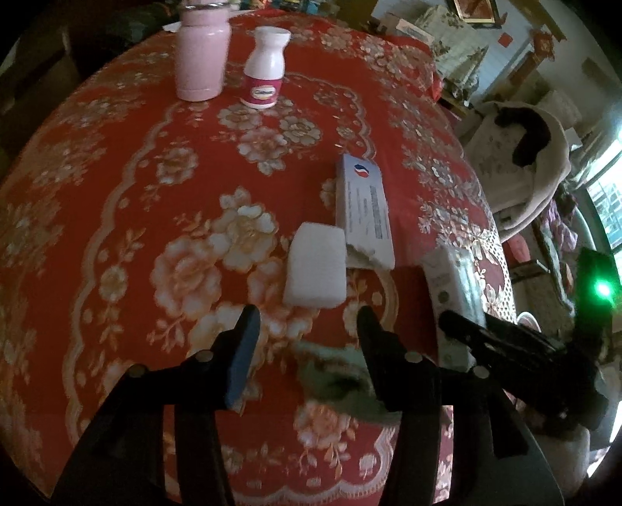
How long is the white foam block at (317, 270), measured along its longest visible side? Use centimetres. It's 6.2 centimetres long.
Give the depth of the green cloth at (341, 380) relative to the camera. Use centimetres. Roughly 12.8 centimetres.
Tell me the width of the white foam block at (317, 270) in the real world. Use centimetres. About 4.2 centimetres, judging by the image.
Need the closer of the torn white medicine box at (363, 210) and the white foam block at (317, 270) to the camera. That's the white foam block.
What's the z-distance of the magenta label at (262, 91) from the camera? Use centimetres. Around 23.8 centimetres.
